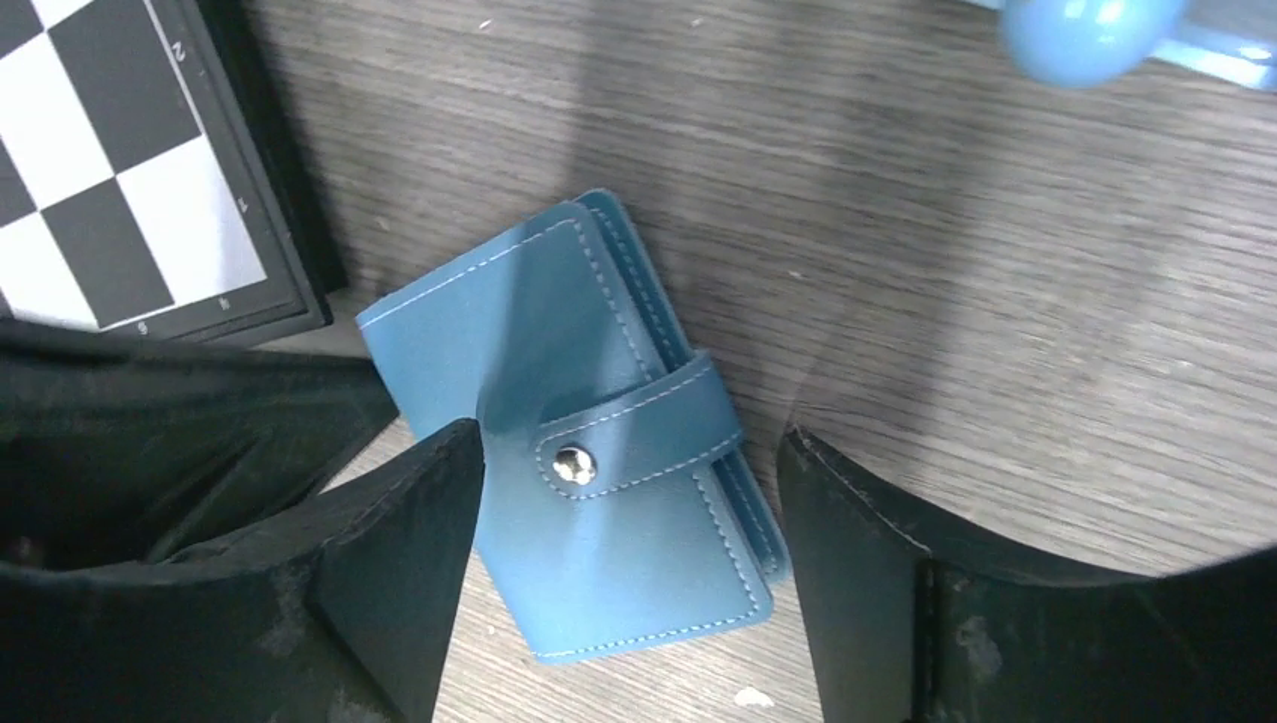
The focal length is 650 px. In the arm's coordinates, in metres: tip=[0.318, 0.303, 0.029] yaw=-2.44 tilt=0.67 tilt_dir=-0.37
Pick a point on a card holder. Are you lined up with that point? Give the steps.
Card holder: pixel (529, 339)
Spot straight below the gripper: (628, 436)
Error right in the image ≈ -0.020 m
Error up in the image ≈ 0.022 m
Image right, in the arm's axes = (cos(yaw), sin(yaw)) = (cos(-2.44), sin(-2.44)) = (-0.764, -0.645)
Image up, in the arm's axes = (-sin(yaw), cos(yaw)) = (0.645, -0.764)
Move = error right × image right + error up × image up = -0.020 × (-0.764, -0.645) + 0.022 × (0.645, -0.764) = (0.029, -0.004) m
New position = tip + move = (0.318, 0.303) + (0.029, -0.004) = (0.347, 0.299) m
Length of the move = √(0.029² + (-0.004)²) = 0.029 m
Lined up (within 0.02 m)? 0.029 ≥ 0.02, so no
